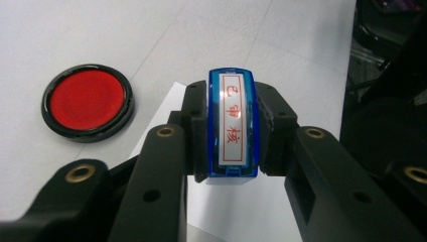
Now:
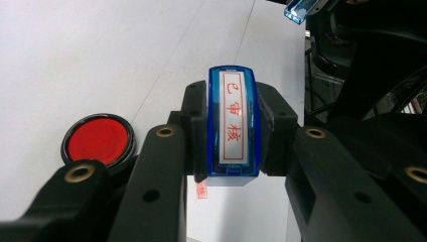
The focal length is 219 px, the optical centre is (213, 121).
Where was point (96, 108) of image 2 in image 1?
[89, 57]
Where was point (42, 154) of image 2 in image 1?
[22, 108]
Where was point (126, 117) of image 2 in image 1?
[125, 72]
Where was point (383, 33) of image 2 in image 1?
out of view
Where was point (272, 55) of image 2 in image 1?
[312, 13]
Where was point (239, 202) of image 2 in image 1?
[253, 190]
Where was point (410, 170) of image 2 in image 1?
on the gripper
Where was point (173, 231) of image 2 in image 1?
on the gripper
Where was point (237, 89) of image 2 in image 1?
moved
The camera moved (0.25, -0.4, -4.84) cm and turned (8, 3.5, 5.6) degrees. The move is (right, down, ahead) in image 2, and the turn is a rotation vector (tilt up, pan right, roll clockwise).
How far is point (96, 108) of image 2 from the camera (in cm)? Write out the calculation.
In image 1: (89, 57)
Lens distortion: small
Without the rotation = (89, 57) rotated by (-8, -3.5, -5.6) degrees = (70, 100)
Disparity in x = 70 - 96 = -26 px
Pixels from centre = 70 - 213 = -143 px
Depth = (focal length · move right - pixels from centre · move ahead) / disparity = (219 · 0.25 - (-143) · (-4.84)) / (-26) = (54.75 - 692.12) / (-26) = -637.37 / (-26) = 24.5 cm
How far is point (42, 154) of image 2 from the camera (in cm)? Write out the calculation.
In image 1: (22, 108)
Lens distortion: small
Without the rotation = (22, 108) rotated by (-8, -3.5, -5.6) degrees = (-3, 159)
Disparity in x = -3 - 42 = -45 px
Pixels from centre = -3 - 213 = -216 px
Depth = (focal length · move right - pixels from centre · move ahead) / disparity = (219 · 0.25 - (-216) · (-4.84)) / (-45) = (54.75 - 1045.44) / (-45) = -990.69 / (-45) = 22.0 cm
